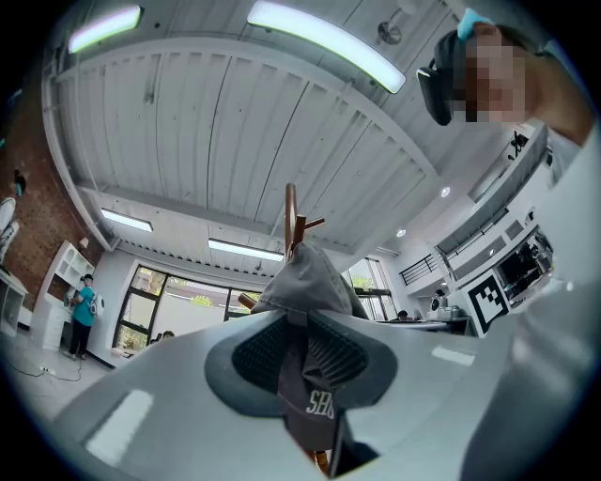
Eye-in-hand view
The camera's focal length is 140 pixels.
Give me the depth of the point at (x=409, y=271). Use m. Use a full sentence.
The point at (x=409, y=271) appears at a camera distance of 5.87 m.
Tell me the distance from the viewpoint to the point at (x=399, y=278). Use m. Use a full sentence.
Seen from the camera, the point at (x=399, y=278) lies at a depth of 5.94 m.
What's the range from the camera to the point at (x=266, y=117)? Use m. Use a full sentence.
By my estimate, the point at (x=266, y=117) is 1.11 m from the camera.
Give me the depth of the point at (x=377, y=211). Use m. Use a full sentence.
Seen from the camera, the point at (x=377, y=211) lies at a depth of 2.18 m.
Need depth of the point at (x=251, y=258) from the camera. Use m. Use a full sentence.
The point at (x=251, y=258) is at a depth of 3.11 m.
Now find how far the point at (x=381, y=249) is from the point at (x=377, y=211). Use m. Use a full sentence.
A straight line from the point at (x=377, y=211) to the point at (x=381, y=249) would be 3.76 m long.
